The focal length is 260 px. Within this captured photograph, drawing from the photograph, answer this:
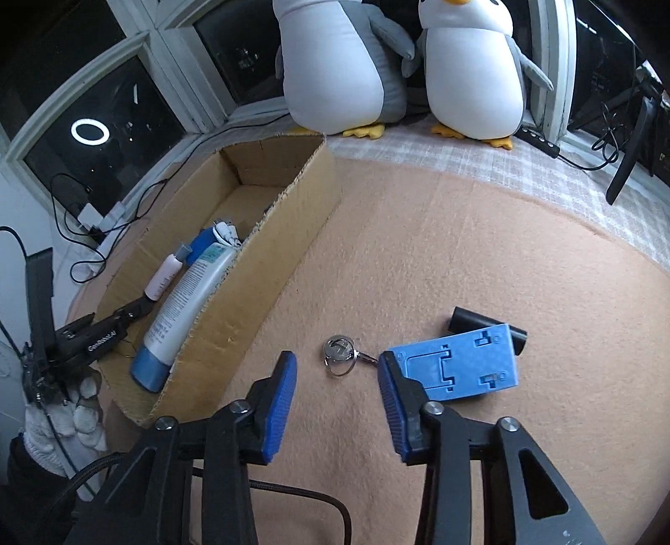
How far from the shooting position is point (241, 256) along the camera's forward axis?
0.146 metres

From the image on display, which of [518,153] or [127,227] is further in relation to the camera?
[127,227]

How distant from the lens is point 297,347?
0.180 m

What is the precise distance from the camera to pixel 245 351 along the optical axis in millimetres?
185

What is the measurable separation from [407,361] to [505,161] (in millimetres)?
249

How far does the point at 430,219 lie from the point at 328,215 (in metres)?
0.090

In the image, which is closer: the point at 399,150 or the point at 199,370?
the point at 199,370

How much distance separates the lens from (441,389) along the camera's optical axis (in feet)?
0.424

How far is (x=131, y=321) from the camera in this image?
205mm

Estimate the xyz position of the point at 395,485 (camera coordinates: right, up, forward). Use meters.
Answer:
(0.035, -0.115, 0.119)

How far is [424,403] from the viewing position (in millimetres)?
77

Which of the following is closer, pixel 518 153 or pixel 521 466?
pixel 521 466

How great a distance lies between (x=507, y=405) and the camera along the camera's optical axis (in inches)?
4.81

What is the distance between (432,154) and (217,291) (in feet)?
0.851

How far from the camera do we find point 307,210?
0.629 ft

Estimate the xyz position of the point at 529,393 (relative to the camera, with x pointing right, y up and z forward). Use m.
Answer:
(0.122, -0.064, 0.120)

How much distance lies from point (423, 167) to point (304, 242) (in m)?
0.152
